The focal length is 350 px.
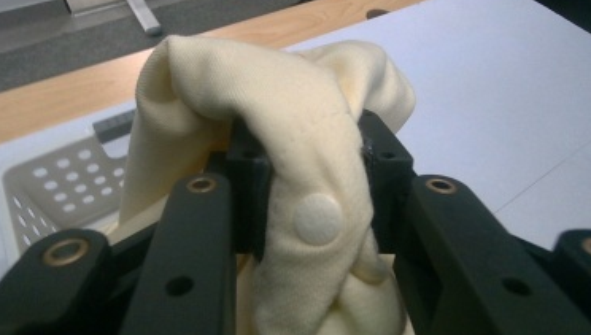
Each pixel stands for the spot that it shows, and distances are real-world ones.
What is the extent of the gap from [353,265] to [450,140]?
0.346 metres

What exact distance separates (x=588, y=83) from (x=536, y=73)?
2.77 inches

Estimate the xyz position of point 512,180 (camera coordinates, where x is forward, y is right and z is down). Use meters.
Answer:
(0.366, 0.224, 0.013)

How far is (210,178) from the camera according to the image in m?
0.080

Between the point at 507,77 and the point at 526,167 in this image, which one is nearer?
the point at 526,167

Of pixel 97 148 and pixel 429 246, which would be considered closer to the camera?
pixel 429 246

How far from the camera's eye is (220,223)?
0.067 m

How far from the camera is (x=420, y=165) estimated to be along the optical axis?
0.360m

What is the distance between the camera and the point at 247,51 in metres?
0.092

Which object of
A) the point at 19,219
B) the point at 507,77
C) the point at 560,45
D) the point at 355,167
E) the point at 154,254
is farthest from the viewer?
the point at 560,45

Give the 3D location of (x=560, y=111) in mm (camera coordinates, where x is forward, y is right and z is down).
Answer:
(438, 326, -69)

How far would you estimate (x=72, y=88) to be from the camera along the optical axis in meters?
0.399

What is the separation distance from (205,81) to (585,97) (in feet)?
1.795

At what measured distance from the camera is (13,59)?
4.218 feet

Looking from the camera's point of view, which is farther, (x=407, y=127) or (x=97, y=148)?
(x=407, y=127)

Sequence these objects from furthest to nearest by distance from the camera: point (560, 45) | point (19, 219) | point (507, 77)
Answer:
point (560, 45) > point (507, 77) > point (19, 219)

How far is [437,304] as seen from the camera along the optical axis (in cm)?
6.8

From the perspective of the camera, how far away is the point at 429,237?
0.071m

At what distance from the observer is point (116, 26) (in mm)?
1463

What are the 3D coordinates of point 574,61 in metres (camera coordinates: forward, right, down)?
(0.506, 0.396, -0.152)

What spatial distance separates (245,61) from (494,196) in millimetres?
341

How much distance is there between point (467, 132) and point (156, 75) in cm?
38.1

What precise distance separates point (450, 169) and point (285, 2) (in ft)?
5.237
